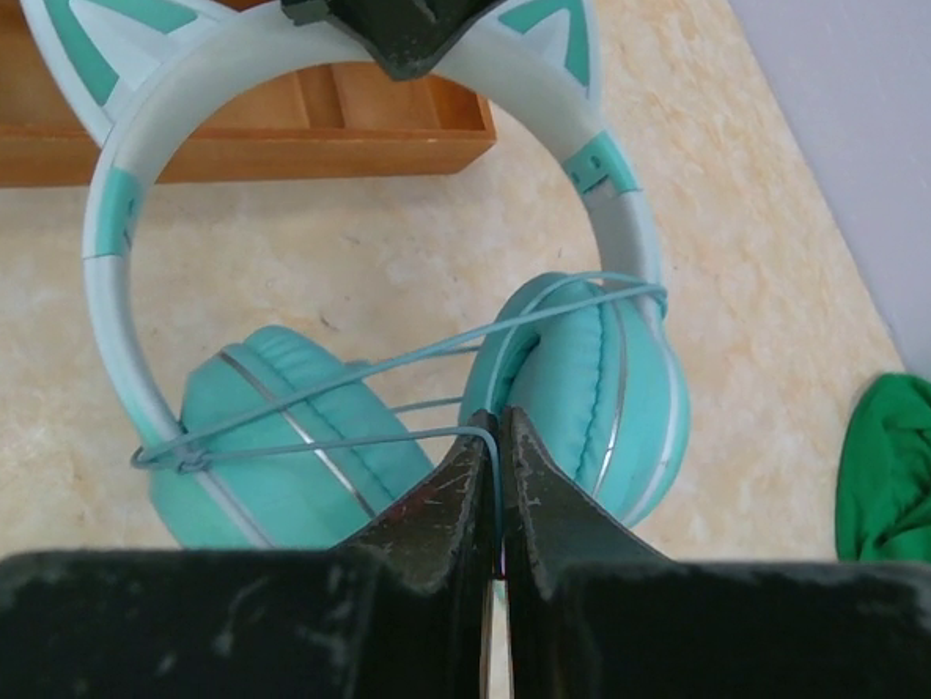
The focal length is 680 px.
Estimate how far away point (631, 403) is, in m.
0.191
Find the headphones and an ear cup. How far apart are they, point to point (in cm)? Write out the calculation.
Headphones: pixel (153, 54), depth ≈ 18.0 cm
Ear cup: pixel (579, 367), depth ≈ 19.3 cm
Gap across the image ≈ 14.2 cm
Depth gap = 19.3 − 18.0 = 1.3 cm
Distance = √(gap across the image² + depth gap²) = √(14.2² + 1.3²) = 14.3 cm
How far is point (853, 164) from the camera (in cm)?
63.5
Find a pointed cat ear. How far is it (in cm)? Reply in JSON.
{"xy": [548, 14], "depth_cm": 23.4}
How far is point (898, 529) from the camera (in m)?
0.568
